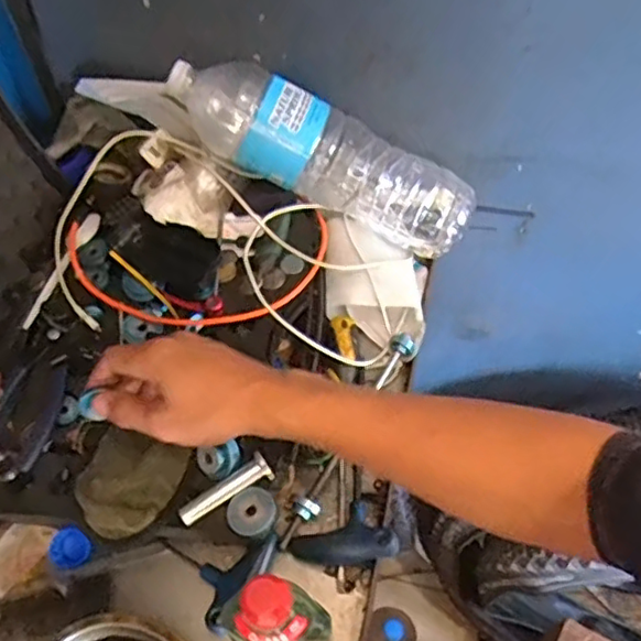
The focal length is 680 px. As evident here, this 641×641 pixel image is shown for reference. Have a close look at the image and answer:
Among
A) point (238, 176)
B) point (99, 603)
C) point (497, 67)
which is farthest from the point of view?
point (238, 176)

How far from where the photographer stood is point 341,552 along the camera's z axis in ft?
1.75

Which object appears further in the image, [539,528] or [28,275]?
[28,275]

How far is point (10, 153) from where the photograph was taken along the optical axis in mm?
636

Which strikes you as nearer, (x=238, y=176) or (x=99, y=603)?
(x=99, y=603)

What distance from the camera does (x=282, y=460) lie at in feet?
1.81

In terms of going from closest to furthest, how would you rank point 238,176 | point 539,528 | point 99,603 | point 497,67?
1. point 539,528
2. point 99,603
3. point 497,67
4. point 238,176

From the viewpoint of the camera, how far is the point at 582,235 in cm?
74.6

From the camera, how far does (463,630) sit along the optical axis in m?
1.31

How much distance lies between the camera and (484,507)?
43.0 cm

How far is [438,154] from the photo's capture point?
69.1 cm

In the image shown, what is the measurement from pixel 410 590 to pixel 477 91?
102.3 cm

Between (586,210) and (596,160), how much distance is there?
0.236 feet

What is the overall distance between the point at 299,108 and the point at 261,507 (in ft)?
1.14

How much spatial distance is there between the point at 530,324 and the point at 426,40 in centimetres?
42.6

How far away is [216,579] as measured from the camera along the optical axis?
548 mm

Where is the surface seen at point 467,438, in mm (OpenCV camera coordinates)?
(92, 74, 428)

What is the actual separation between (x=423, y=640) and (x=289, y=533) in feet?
2.87

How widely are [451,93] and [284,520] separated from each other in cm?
41.6

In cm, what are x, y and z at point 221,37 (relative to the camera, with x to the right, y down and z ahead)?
(-9.0, -25.8, 62.2)

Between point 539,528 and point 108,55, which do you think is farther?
point 108,55

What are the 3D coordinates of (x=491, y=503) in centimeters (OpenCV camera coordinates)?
(10.7, 11.5, 42.6)

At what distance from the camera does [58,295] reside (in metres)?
0.65
